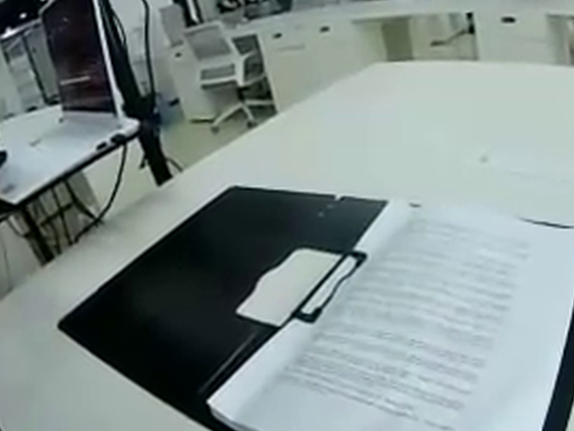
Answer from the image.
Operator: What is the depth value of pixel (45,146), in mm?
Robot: About 714 mm.
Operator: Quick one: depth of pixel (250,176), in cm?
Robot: About 68.2 cm.
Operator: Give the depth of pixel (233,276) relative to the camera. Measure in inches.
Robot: About 18.0 in.
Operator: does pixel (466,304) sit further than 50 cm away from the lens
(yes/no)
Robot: No.
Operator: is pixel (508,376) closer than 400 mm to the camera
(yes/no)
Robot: Yes.
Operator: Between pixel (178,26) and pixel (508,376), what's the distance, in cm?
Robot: About 390.9 cm.
